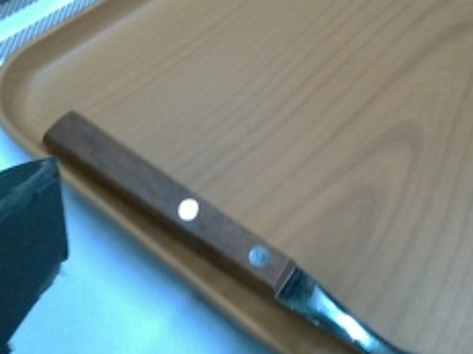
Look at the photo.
Operator: Tell me how far into the scene the tray at x=381, y=46 sits, measured from the camera.
Robot: I'd say 222 mm.
Operator: What's the brown wooden handle at x=93, y=152's width?
Robot: 14 mm, roughly.
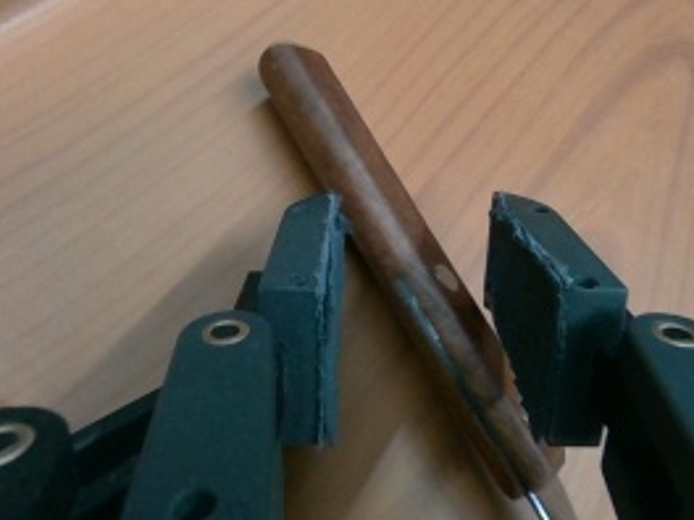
Operator: Tell me how far into the scene the brown wooden handle at x=432, y=303 sits, measured from the camera.
Robot: I'd say 93 mm.
